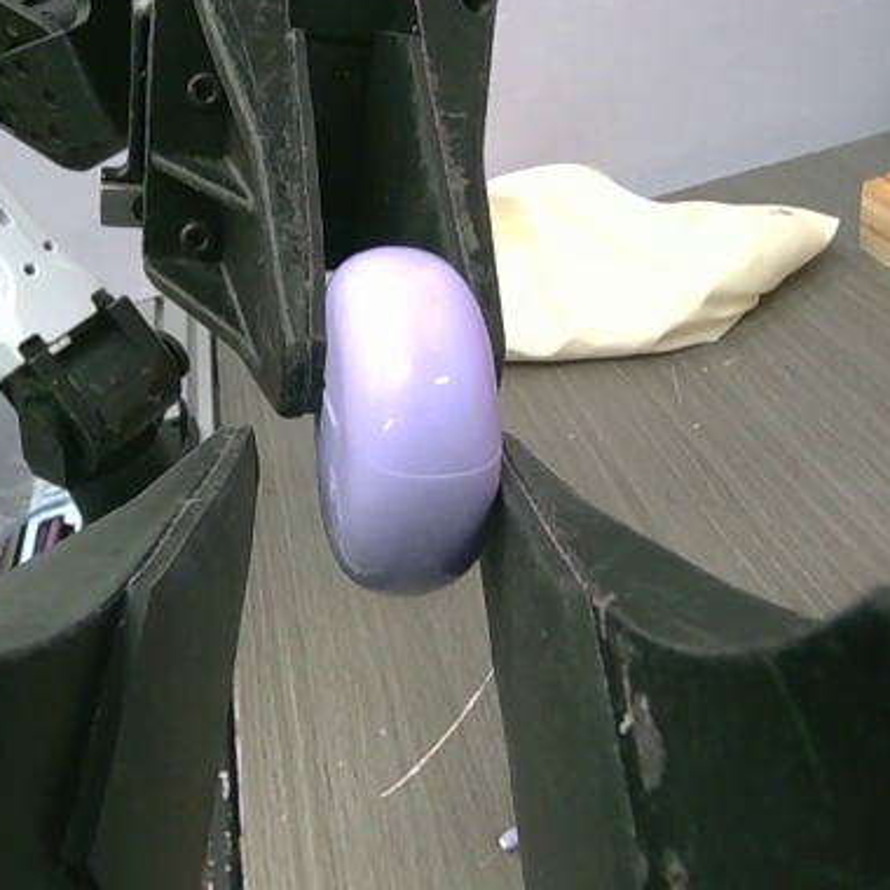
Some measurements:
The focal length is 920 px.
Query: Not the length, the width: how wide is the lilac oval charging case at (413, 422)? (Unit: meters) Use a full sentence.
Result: Width-wise, the lilac oval charging case at (413, 422) comes in at 0.026 meters.
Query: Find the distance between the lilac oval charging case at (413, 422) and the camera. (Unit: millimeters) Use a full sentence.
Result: The lilac oval charging case at (413, 422) is at a depth of 118 millimeters.
